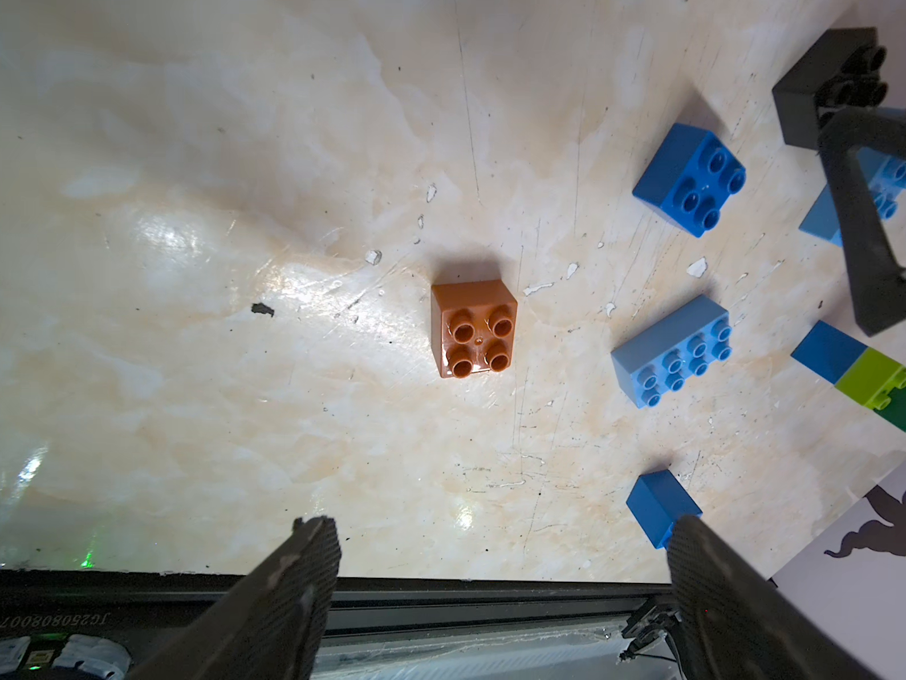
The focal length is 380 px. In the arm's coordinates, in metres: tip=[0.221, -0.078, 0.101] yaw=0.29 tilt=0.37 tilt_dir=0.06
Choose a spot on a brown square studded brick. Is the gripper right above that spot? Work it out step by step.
Brown square studded brick: pixel (473, 324)
Going straight down, the gripper lands at: (427, 345)
Offset right in the image ≈ 0.015 m
Offset up in the image ≈ 0.016 m
Image right, in the arm's axes = (cos(yaw), sin(yaw)) = (cos(0.29), sin(0.29)) = (0.958, 0.286)
Image up, in the arm's axes = (-sin(yaw), cos(yaw)) = (-0.286, 0.958)
Move = offset right × image right + offset up × image up = 0.015 × (0.958, 0.286) + 0.016 × (-0.286, 0.958) = (0.010, 0.020) m
New position = tip + move = (0.221, -0.078) + (0.010, 0.020) = (0.231, -0.058) m
Length of the move = √(0.010² + 0.020²) = 0.022 m
Lined up (within 0.02 m)? 0.022 ≥ 0.02, so no
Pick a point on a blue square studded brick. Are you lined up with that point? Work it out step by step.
Blue square studded brick: pixel (694, 174)
Going straight down, the gripper lands at: (427, 345)
Offset right in the image ≈ 0.110 m
Offset up in the image ≈ 0.060 m
Image right, in the arm's axes = (cos(yaw), sin(yaw)) = (cos(0.29), sin(0.29)) = (0.958, 0.286)
Image up, in the arm's axes = (-sin(yaw), cos(yaw)) = (-0.286, 0.958)
Move = offset right × image right + offset up × image up = 0.110 × (0.958, 0.286) + 0.060 × (-0.286, 0.958) = (0.088, 0.089) m
New position = tip + move = (0.221, -0.078) + (0.088, 0.089) = (0.309, 0.011) m
Length of the move = √(0.088² + 0.089²) = 0.125 m
Lined up (within 0.02 m)? 0.125 ≥ 0.02, so no
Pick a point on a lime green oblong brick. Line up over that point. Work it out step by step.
Lime green oblong brick: pixel (876, 374)
Going straight down, the gripper lands at: (427, 345)
Offset right in the image ≈ 0.268 m
Offset up in the image ≈ -0.057 m
Image right, in the arm's axes = (cos(yaw), sin(yaw)) = (cos(0.29), sin(0.29)) = (0.958, 0.286)
Image up, in the arm's axes = (-sin(yaw), cos(yaw)) = (-0.286, 0.958)
Move = offset right × image right + offset up × image up = 0.268 × (0.958, 0.286) + (-0.057) × (-0.286, 0.958) = (0.273, 0.022) m
New position = tip + move = (0.221, -0.078) + (0.273, 0.022) = (0.494, -0.056) m
Length of the move = √(0.273² + 0.022²) = 0.274 m
Lined up to begin with (within 0.02 m)? 0.274 ≥ 0.02, so no
